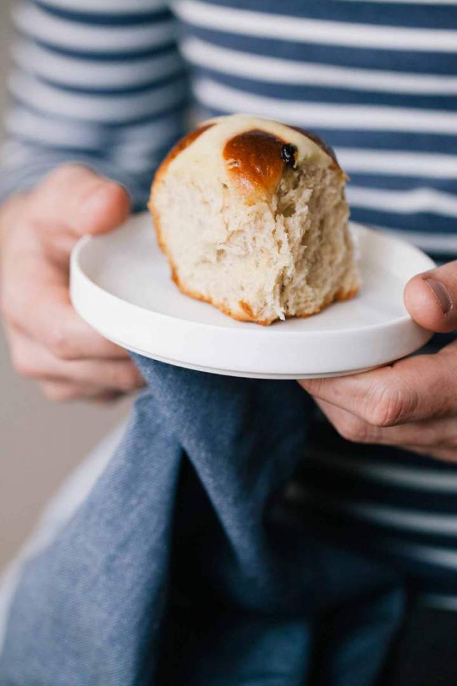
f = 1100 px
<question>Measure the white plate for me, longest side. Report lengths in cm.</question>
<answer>16.0cm</answer>
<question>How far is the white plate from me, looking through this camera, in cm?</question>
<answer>46.1cm</answer>
